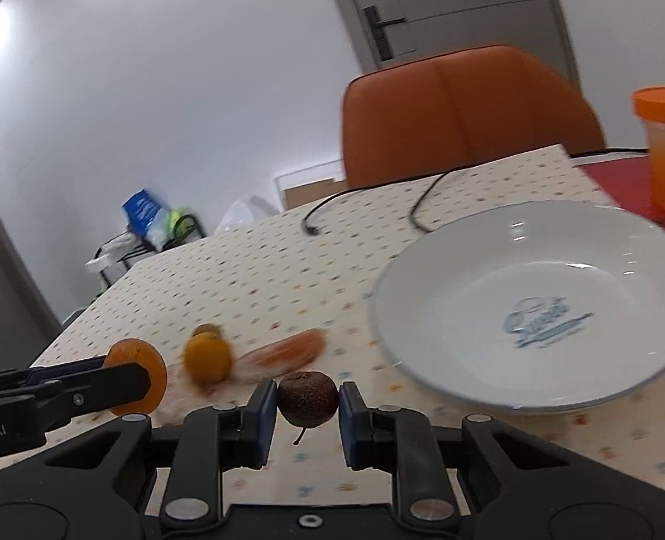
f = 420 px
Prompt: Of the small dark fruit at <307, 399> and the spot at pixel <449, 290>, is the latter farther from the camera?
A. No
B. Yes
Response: B

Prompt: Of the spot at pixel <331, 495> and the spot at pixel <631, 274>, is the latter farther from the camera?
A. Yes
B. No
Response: A

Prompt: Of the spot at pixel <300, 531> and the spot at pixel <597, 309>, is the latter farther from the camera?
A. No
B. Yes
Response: B

